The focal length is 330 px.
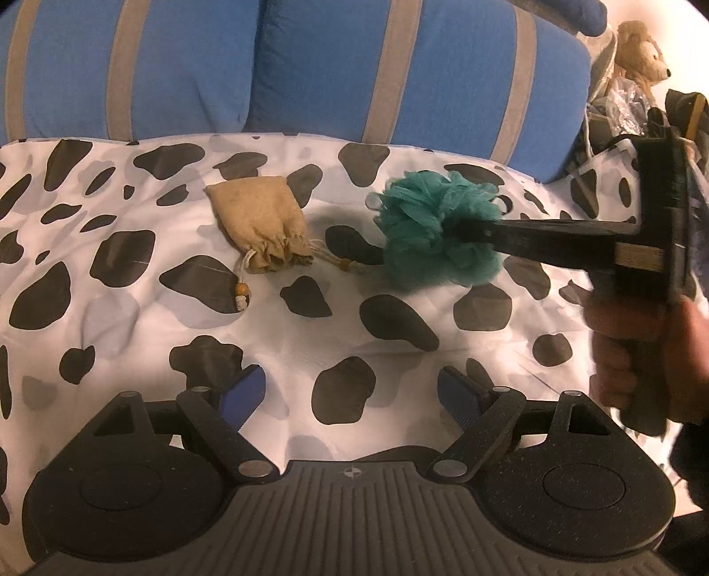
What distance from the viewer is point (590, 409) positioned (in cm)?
7.4

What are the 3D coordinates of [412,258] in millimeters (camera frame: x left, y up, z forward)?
(-52, 32, 280)

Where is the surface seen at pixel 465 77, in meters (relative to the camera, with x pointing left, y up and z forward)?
(-0.170, 0.330, 0.396)

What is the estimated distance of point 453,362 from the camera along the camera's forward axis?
282 millimetres

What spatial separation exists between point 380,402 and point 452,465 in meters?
0.19

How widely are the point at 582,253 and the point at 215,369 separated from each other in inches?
9.89

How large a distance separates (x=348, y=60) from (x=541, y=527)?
493 mm

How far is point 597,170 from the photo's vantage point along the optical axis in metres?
0.46

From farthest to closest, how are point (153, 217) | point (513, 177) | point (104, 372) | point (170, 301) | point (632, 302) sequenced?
point (513, 177) > point (153, 217) > point (170, 301) > point (104, 372) > point (632, 302)

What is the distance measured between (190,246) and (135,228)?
0.07m

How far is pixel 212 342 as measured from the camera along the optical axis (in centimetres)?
24.3

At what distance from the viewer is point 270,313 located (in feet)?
0.91

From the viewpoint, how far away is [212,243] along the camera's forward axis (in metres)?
0.30

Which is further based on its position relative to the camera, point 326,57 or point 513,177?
point 513,177

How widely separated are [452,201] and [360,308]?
0.413 feet

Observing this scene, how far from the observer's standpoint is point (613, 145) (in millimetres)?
429

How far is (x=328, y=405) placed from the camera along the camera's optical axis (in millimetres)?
237

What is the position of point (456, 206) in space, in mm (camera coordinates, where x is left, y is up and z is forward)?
(-85, 73, 254)

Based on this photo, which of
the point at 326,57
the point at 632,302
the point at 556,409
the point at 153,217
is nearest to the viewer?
the point at 556,409

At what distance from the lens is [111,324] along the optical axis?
0.22 metres

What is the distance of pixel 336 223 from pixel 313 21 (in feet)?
0.96

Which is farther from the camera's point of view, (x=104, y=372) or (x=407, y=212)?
(x=407, y=212)
